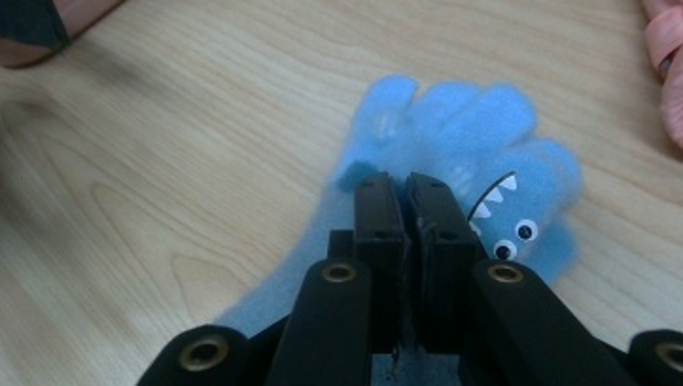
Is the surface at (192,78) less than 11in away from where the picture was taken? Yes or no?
Yes.
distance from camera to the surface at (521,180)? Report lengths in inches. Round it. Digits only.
4
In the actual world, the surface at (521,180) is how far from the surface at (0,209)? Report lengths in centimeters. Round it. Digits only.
22
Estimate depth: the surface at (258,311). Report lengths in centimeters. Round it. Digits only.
15
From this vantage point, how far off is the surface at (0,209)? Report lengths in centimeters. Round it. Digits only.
19
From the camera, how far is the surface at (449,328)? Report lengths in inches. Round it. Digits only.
3
